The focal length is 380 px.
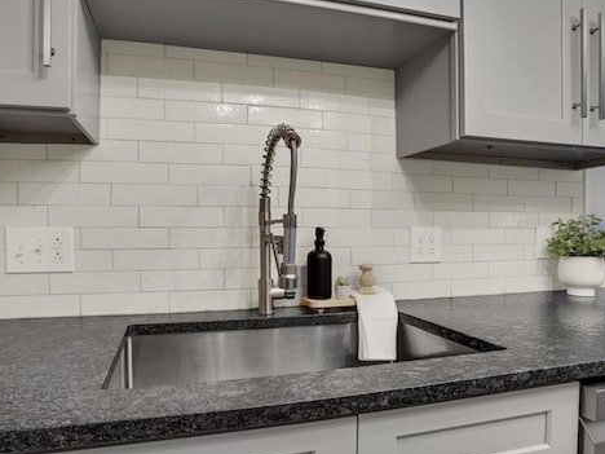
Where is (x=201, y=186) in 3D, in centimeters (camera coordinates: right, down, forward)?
(-31, -12, 114)

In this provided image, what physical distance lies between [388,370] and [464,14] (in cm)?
98

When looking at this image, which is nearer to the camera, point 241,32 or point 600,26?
point 241,32

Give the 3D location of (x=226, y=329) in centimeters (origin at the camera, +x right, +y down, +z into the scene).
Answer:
(-22, 29, 105)

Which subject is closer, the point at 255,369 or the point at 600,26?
the point at 255,369

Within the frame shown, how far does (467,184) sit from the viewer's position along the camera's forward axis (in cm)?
149

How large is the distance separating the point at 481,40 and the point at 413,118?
279 mm

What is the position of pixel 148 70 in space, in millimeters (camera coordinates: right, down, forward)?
(-462, -465, 1098)

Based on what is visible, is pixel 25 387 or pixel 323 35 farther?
pixel 323 35

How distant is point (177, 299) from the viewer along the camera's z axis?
112 cm

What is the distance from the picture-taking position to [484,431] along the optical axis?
721 millimetres

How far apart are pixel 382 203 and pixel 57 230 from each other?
1.03 m

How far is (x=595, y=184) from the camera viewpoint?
1855 mm

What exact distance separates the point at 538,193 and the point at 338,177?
2.89 ft

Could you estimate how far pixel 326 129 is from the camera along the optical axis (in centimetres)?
129

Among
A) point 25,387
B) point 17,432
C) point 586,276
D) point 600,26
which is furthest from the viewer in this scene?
point 586,276

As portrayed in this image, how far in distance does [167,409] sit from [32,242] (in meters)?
0.76

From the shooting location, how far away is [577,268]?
152 centimetres

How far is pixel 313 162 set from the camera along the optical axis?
1268mm

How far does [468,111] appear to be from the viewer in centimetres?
112

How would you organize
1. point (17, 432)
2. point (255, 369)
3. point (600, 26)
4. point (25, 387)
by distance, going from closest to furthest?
1. point (17, 432)
2. point (25, 387)
3. point (255, 369)
4. point (600, 26)

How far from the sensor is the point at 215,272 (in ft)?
3.80

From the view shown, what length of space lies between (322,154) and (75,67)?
752 millimetres
